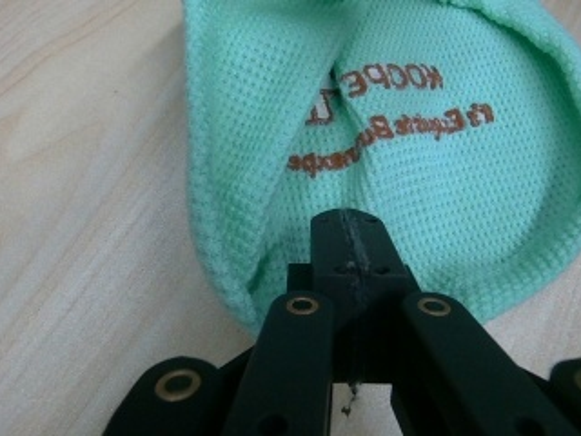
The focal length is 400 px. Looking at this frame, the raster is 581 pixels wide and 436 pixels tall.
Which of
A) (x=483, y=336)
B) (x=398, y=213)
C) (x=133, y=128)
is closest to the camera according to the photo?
(x=483, y=336)

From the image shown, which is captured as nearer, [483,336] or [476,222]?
[483,336]

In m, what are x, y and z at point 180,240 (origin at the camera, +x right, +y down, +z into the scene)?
(-0.031, 0.006, 0.113)

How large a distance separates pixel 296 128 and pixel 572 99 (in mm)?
90

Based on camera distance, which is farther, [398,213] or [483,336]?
[398,213]

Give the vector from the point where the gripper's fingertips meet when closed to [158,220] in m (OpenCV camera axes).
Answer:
(-0.052, -0.007, 0.001)

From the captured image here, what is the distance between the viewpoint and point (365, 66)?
0.106 meters

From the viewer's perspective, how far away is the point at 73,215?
0.372ft

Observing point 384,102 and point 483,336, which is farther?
point 384,102

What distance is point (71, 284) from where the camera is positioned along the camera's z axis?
0.108 metres

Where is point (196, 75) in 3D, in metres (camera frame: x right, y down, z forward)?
(-0.022, -0.034, 0.096)

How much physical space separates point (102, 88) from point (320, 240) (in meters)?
0.088

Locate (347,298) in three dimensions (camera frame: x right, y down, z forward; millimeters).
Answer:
(11, 15, 74)

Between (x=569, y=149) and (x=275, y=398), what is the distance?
0.129 metres

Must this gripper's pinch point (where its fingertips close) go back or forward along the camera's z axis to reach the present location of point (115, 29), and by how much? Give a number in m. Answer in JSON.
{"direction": "forward", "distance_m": 0.018}

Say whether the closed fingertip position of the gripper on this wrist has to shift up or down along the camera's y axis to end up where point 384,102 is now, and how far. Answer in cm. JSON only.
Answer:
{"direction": "up", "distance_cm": 3.8}

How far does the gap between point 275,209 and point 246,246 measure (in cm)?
1.2

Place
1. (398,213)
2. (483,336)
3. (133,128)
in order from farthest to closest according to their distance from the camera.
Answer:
(133,128)
(398,213)
(483,336)

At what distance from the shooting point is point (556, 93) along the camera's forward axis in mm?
119

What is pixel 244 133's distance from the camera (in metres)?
0.097

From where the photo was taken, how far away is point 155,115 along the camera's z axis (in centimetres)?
12.3

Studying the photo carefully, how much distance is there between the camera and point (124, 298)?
0.354 feet

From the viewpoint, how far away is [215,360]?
10.5cm

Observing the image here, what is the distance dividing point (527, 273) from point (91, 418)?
119 mm

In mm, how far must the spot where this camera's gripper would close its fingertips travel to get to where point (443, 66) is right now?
62

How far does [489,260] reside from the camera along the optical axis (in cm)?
9.8

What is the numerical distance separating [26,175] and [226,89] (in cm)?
6.5
